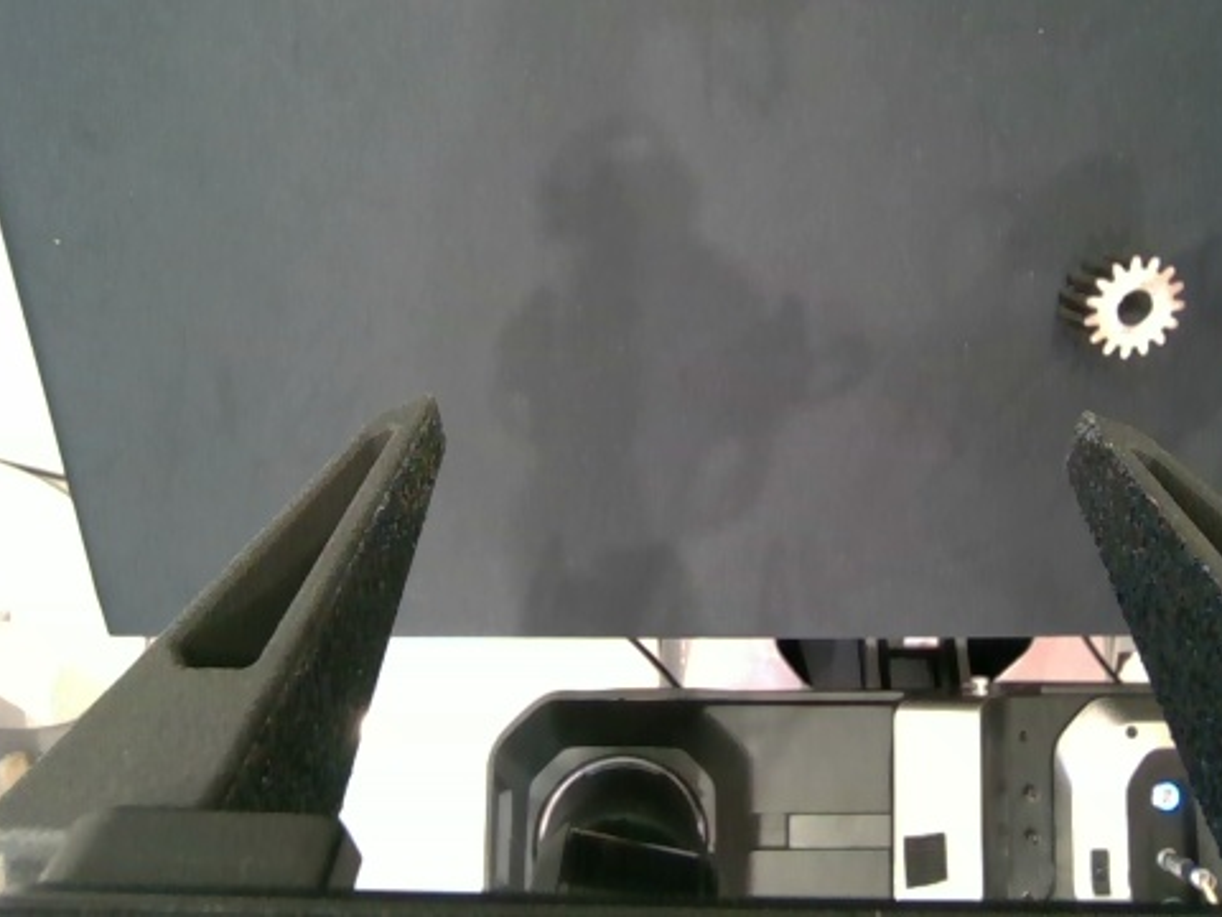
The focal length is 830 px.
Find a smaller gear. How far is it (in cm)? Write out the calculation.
Pixel: (1121, 296)
Edges: (1117, 258), (1129, 354)
Size in the image = sqrt((1129 - 1117)^2 + (354 - 258)^2) = 97 px
True size: about 4.1 cm
Distance from the camera = focal length * true size / size in the image = 830 * 4.1 / 97 = 35.1 cm
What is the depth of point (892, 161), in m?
0.341
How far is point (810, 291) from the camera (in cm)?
35.8
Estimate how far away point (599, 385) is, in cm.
36.6
